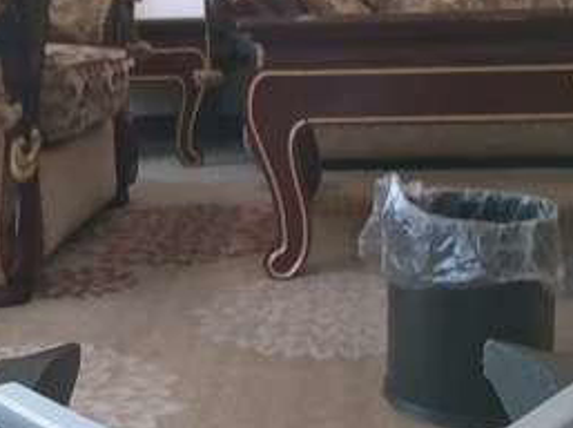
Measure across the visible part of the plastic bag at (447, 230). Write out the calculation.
Physical size: about 26.0 cm
Edge pixels: (362, 230), (558, 230)
Apparent size = 558 - 362 = 196 px
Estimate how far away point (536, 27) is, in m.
1.606
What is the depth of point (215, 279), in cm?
174.3
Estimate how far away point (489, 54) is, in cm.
162.6
